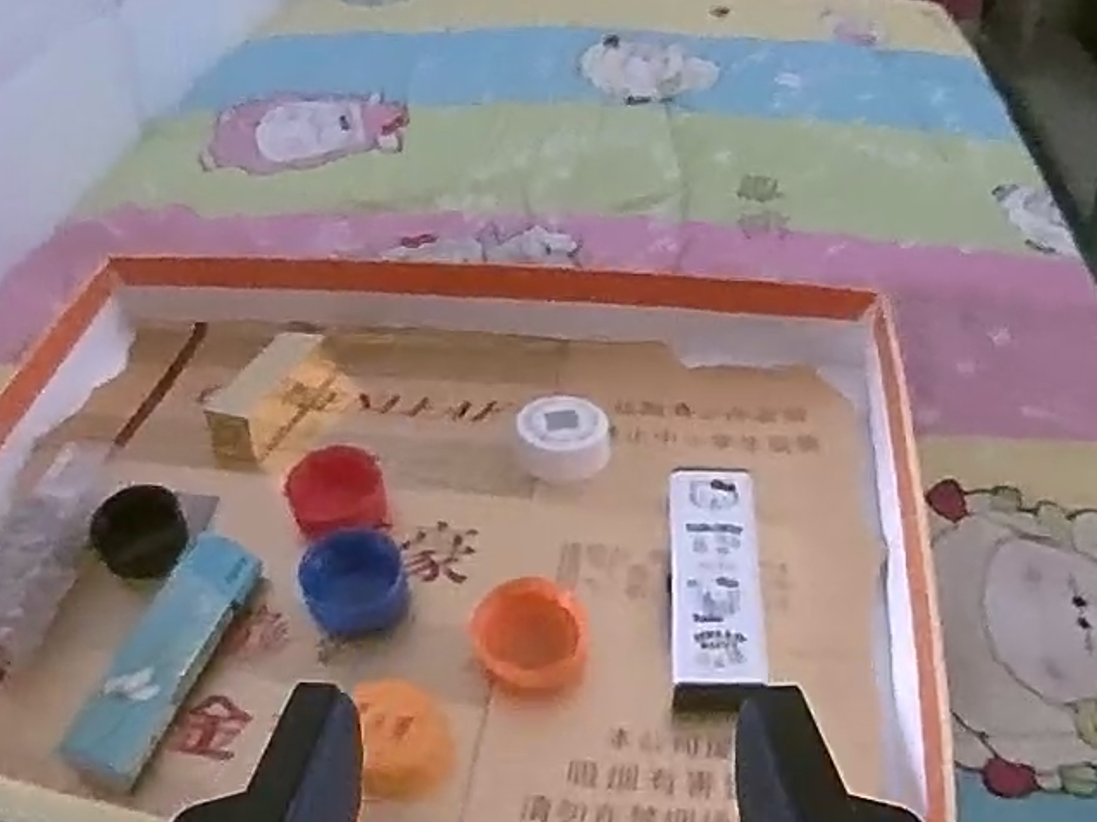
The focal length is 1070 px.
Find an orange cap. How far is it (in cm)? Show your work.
Pixel: (533, 628)
Endpoints: (471, 635), (586, 635)
Apparent size = 586 − 471 = 115 px
True size ≈ 3.1 cm
Distance = focal length × true size ÷ apparent size = 1070 × 3.1 ÷ 115 = 28.8 cm
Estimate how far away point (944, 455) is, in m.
0.344
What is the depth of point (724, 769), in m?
0.257
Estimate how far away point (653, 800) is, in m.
0.251
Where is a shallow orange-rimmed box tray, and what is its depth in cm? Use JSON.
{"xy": [579, 815], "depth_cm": 24.8}
